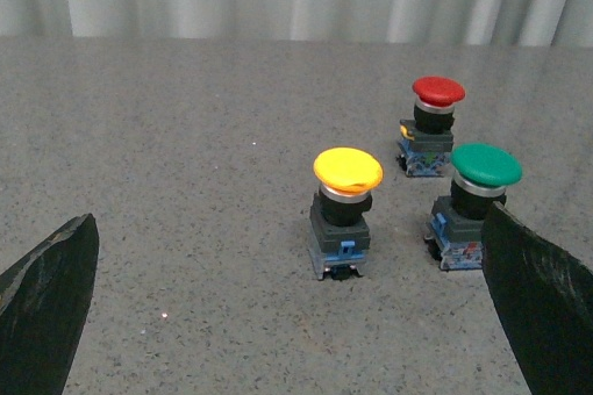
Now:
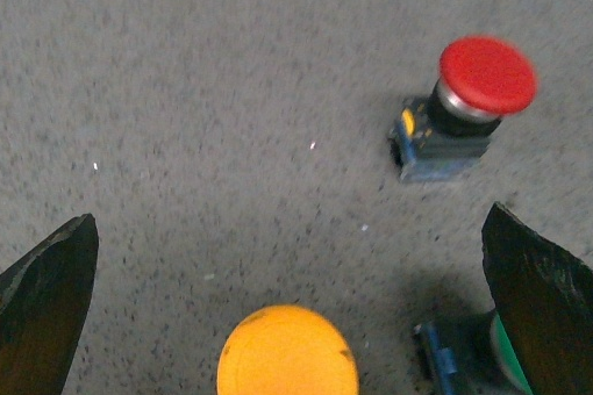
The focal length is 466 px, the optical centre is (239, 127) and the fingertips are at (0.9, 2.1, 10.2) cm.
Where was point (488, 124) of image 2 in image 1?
[448, 116]
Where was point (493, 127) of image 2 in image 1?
[451, 119]
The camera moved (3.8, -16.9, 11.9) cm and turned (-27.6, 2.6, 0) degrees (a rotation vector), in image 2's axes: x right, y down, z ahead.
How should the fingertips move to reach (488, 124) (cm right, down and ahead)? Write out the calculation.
Same point in image 1: (448, 116)
Lens distortion: small
Without the rotation = (448, 116) rotated by (27.6, -2.6, 0) degrees = (450, -128)
Parallax in y = -128 - 124 = -252 px
Pixels from centre = -128 - 127 = -255 px
Depth = (focal length * move down - pixels from centre * move ahead) / parallax = (466 * (-16.9) - (-255) * 11.9) / (-252) = (-7875.4 - (-3034.5)) / (-252) = -4840.9 / (-252) = 19.2 cm
Right of the camera = (x - centre x) * depth / focal length = (488 - 239) * 19.2 / 466 = 10.3 cm
Down from the camera = (y - centre y) * depth / focal length = (124 - 127) * 19.2 / 466 = -0.1 cm
From the fingertips = (right, down, depth) - fingertips = (10.3, -0.1, 19.2) - (0.9, 2.1, 10.2) = (9.4, -2.2, 9.0) cm
Between the fingers? no
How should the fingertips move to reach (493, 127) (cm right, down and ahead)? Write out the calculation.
Same point in image 1: (451, 119)
Lens distortion: small
Without the rotation = (451, 119) rotated by (27.6, -2.6, 0) degrees = (453, -124)
Parallax in y = -124 - 127 = -251 px
Pixels from centre = -124 - 127 = -251 px
Depth = (focal length * move down - pixels from centre * move ahead) / parallax = (466 * (-16.9) - (-251) * 11.9) / (-251) = (-7875.4 - (-2986.9)) / (-251) = -4888.5 / (-251) = 19.5 cm
Right of the camera ≈ 10.8 cm
Down from the camera ≈ 0.0 cm
From the fingertips = (right, down, depth) - fingertips = (10.8, 0.0, 19.5) - (0.9, 2.1, 10.2) = (9.9, -2.1, 9.3) cm
Between the fingers? no
